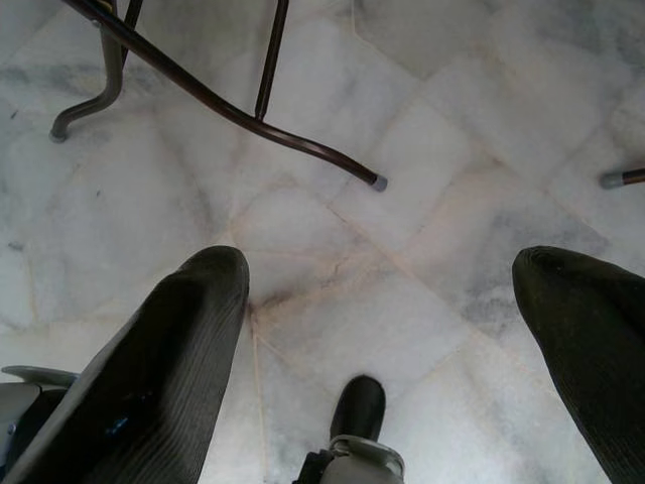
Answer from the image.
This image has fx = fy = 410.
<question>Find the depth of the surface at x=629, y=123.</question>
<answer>About 70.8 cm.</answer>
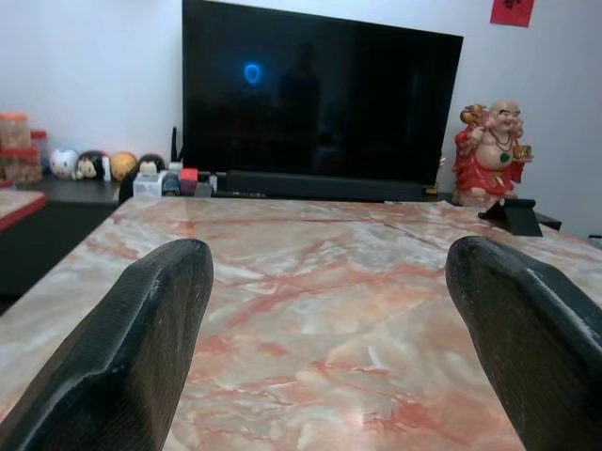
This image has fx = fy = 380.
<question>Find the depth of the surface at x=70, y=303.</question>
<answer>About 37.8 cm.</answer>
